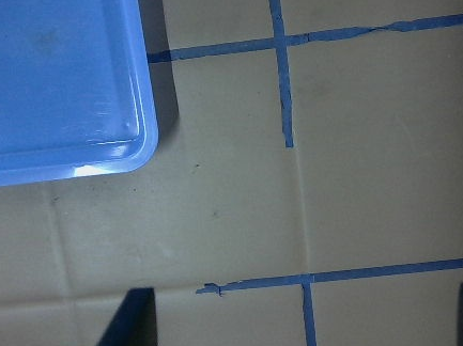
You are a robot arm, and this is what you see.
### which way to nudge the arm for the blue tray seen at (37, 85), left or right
left

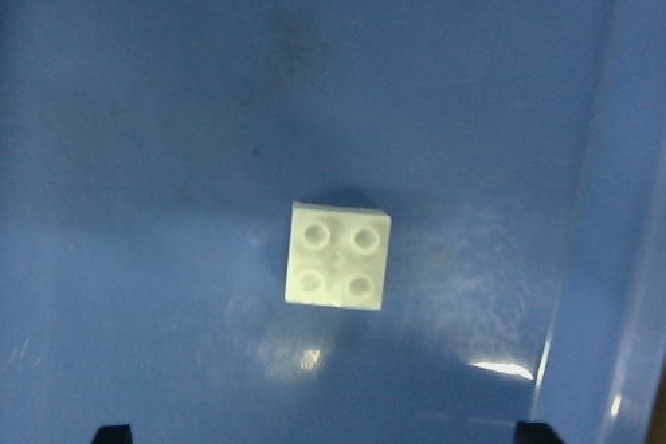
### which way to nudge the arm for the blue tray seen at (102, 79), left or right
left

